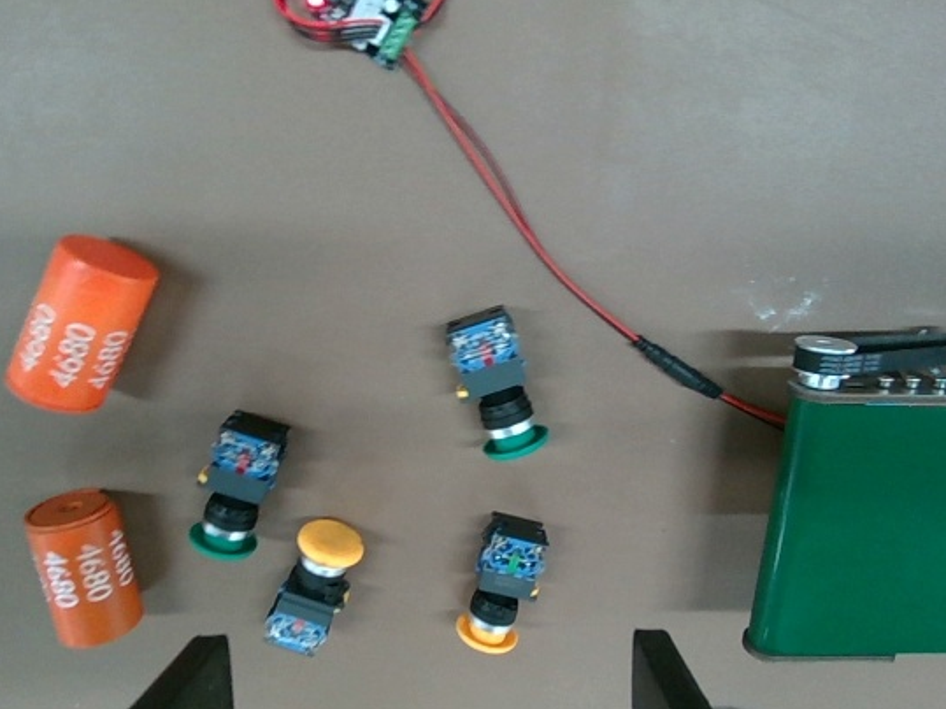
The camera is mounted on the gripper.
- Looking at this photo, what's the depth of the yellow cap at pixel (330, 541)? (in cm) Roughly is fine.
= 39
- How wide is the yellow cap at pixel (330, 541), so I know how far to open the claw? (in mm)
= 39
